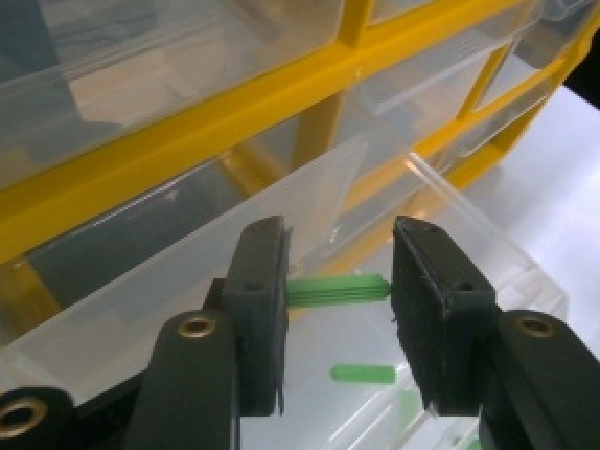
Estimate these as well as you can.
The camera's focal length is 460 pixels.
What's the camera's distance to the surface at <120, 149> in centimeters? Roughly is fine. Digits only.

10

Determine the additional camera distance of the surface at <538, 57> over the surface at <185, 13>. Give it in centimeters. Roughly is fine. Digits only.

19

does the surface at <421, 86> sit further than 40 centimetres away from the lens

No

Depth estimate for the surface at <454, 118>, please. Give it in centimeters. Roughly is fine. Digits only.

27

I'd like the distance from the camera to the surface at <178, 101>. Give it in centimeters. Roughly is fine. Digits only.

11

